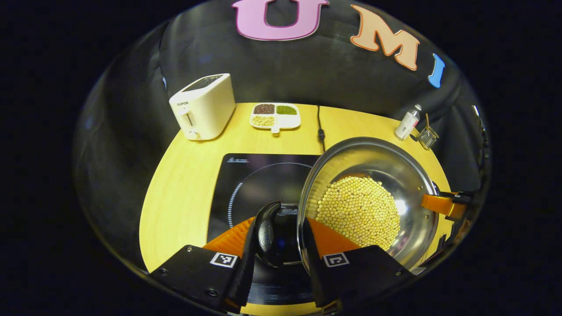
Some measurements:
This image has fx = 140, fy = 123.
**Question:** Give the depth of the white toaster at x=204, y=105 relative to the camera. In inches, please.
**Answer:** 10.6 in

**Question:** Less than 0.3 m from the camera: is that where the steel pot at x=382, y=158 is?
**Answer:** Yes

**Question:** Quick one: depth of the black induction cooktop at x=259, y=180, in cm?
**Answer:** 24.3 cm

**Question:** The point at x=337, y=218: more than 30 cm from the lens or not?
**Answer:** No

